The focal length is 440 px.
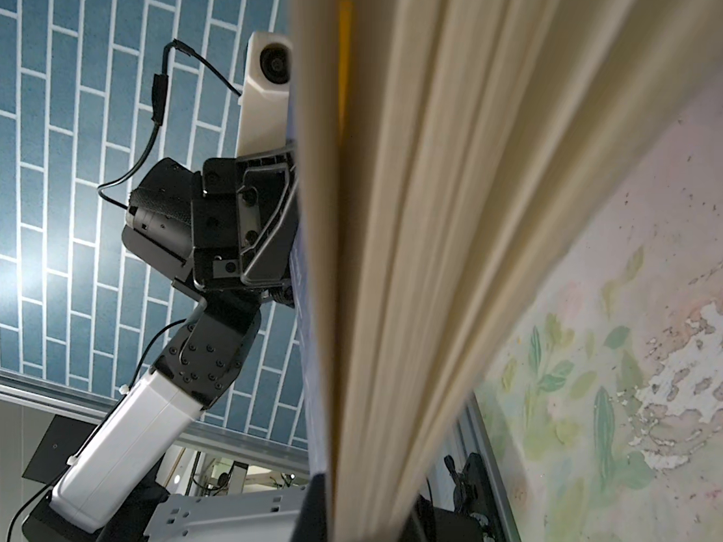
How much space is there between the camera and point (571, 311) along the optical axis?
413 millimetres

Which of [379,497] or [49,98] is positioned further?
[49,98]

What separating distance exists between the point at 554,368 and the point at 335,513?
1.308ft

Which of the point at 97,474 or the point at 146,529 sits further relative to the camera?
the point at 146,529

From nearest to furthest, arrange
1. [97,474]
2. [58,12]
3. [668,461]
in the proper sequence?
1. [668,461]
2. [97,474]
3. [58,12]

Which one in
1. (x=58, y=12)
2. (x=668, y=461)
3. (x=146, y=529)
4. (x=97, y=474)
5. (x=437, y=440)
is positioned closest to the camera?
(x=437, y=440)

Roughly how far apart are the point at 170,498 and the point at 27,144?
0.52m

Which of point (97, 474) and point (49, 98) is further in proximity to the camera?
point (49, 98)

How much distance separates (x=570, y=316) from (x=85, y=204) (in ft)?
2.17

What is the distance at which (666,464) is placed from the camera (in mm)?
278

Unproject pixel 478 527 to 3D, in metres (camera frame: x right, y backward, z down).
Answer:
(0.113, -0.451, 0.233)

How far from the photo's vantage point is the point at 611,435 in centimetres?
32.9

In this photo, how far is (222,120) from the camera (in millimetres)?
597

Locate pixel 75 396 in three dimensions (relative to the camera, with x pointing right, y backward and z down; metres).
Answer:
(-0.501, -0.770, 0.203)

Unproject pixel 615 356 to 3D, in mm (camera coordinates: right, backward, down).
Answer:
(191, -344, 59)

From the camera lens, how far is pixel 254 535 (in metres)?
0.39

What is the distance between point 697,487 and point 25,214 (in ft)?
2.72

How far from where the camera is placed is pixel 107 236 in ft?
2.18

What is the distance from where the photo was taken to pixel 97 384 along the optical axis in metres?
0.77

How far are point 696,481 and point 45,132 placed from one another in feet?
2.58

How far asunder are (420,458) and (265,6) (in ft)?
1.98

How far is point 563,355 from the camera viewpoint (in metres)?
0.41

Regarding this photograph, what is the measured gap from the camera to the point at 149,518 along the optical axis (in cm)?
39.4
